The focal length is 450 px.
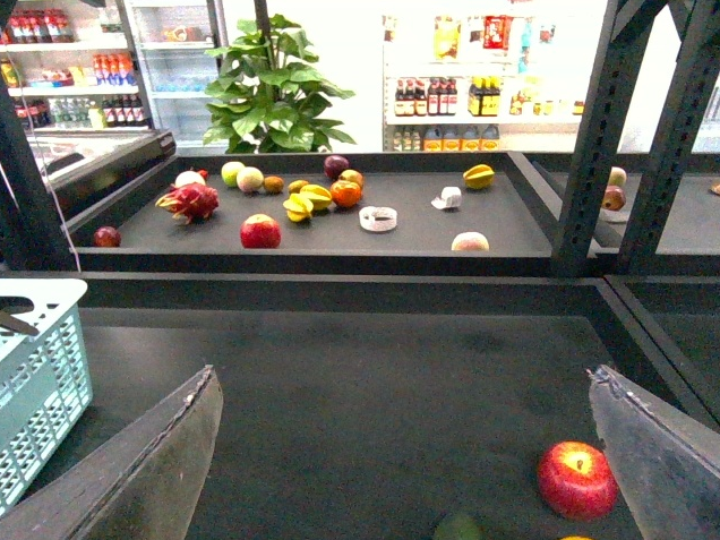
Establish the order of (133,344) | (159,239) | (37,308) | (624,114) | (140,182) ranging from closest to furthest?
(37,308), (624,114), (133,344), (159,239), (140,182)

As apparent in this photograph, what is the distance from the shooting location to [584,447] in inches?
20.31

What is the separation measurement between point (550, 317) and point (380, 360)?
1.085ft

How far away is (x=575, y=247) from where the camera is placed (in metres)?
0.828

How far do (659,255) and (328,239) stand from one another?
0.723 meters

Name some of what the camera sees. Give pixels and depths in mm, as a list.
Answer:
- red apple (577, 478): 484 mm

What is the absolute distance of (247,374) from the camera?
2.357 ft

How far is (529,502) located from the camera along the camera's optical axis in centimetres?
51.8

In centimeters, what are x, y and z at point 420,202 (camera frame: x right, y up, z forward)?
(17.9, 20.1, 134.2)

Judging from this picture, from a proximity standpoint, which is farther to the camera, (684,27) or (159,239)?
(159,239)

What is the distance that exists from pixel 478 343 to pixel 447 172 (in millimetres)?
934

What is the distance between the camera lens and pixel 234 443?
60.5 cm

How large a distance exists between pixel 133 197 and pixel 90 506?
1437mm

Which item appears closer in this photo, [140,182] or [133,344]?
[133,344]

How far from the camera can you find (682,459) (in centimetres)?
7.3

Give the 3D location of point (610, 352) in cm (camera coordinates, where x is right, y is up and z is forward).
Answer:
(41.1, -13.6, 73.3)

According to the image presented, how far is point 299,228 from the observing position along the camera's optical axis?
3.950 ft

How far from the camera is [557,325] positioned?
2.629 ft
